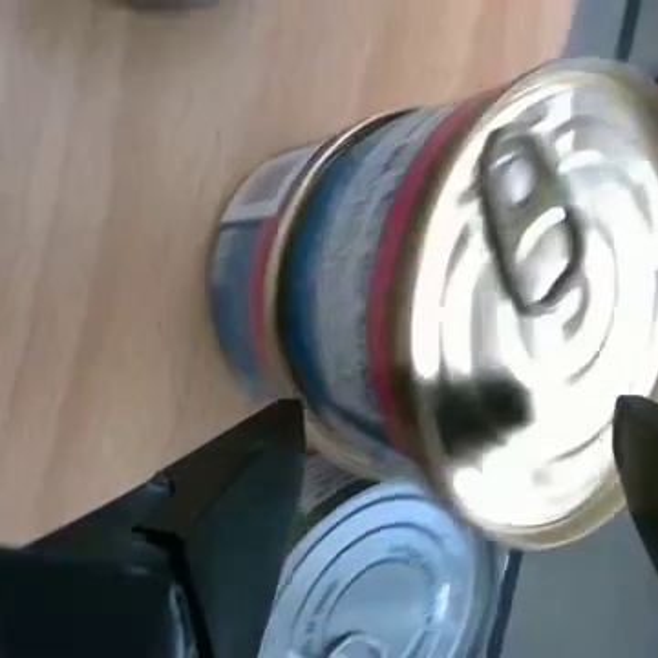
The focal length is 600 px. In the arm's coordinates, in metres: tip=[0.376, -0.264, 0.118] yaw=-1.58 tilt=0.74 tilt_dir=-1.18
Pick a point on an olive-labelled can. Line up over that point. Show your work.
Olive-labelled can: at (392, 573)
Going straight down, the gripper lands at: (451, 429)
Error right in the picture ~ 0.020 m (as if seen from straight overhead; perspective puts the point's pixel left of the landing spot)
Error up in the picture ~ -0.052 m
Picture right, in the arm's axes = (cos(yaw), sin(yaw)) = (cos(-1.58), sin(-1.58)) = (-0.009, -1.000)
Picture up, in the arm's axes = (-sin(yaw), cos(yaw)) = (1.000, -0.009)
Move = error right * picture right + error up * picture up = 0.020 * (-0.009, -1.000) + (-0.052) * (1.000, -0.009) = (-0.052, -0.020) m
Target = tip + move = (0.376, -0.264) + (-0.052, -0.020) = (0.324, -0.284) m
Length of the move = sqrt((-0.052)**2 + (-0.020)**2) = 0.056 m
Lined up to begin with (within 0.02 m)? 0.056 >= 0.02, so no
